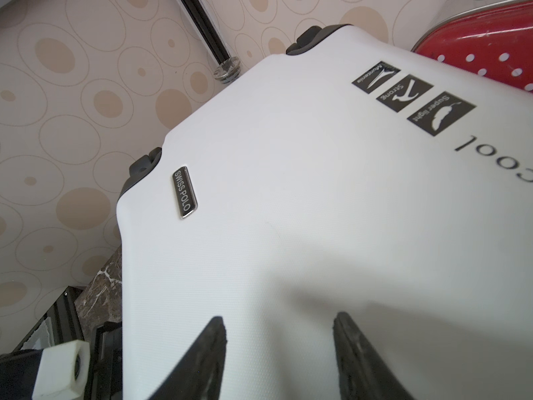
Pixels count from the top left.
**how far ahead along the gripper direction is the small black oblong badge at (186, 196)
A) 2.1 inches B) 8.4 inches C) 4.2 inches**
C

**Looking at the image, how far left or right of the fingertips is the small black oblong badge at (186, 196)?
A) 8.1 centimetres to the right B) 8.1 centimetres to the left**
B

